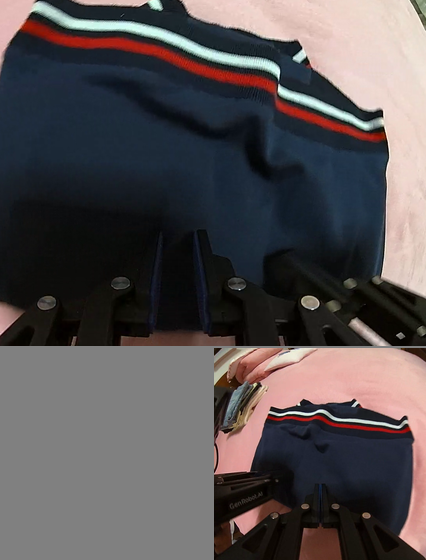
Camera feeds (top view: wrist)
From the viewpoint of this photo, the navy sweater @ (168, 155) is 0.125 meters away.
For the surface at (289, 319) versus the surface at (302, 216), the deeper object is the surface at (302, 216).
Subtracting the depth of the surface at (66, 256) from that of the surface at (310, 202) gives 0.042 meters.
